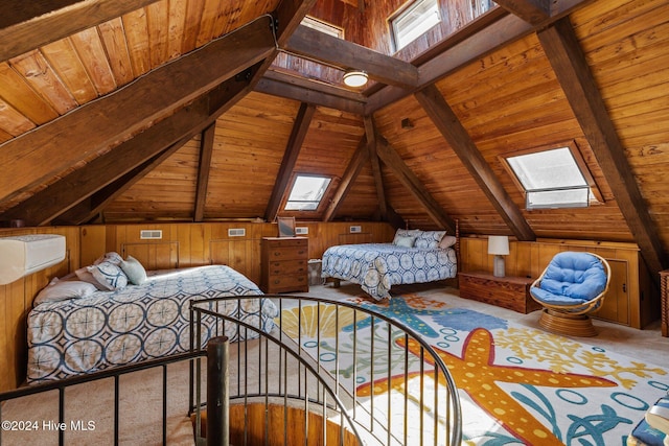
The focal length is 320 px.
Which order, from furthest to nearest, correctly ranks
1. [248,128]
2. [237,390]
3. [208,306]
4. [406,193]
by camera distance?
1. [406,193]
2. [248,128]
3. [208,306]
4. [237,390]

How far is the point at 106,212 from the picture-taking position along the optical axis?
4.52 meters

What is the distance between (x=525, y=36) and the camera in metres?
2.53

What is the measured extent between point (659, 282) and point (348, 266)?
389 cm

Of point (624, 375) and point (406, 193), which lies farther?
point (406, 193)

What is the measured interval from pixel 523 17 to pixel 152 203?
4830 millimetres

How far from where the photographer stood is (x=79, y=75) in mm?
1604

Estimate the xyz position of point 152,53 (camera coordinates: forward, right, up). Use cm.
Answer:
(188, -108, 100)

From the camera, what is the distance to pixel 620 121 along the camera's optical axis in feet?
9.14

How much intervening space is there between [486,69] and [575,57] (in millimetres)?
750

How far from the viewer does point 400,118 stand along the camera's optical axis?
14.4 feet

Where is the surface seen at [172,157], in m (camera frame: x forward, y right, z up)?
(4.10, -2.08, 0.85)

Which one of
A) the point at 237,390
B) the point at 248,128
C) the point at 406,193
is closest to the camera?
the point at 237,390

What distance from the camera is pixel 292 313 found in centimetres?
416

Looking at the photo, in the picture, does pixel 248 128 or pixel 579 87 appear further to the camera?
pixel 248 128

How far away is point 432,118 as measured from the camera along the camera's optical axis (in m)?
3.71

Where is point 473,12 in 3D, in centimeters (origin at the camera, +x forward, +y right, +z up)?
(280, 122, 186)

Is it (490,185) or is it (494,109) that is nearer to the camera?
(494,109)

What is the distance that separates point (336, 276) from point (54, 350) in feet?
12.1

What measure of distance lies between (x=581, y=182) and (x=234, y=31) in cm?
390

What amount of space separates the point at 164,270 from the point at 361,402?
11.7ft

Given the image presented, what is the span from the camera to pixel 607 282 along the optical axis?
135 inches

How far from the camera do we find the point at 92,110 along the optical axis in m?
1.88
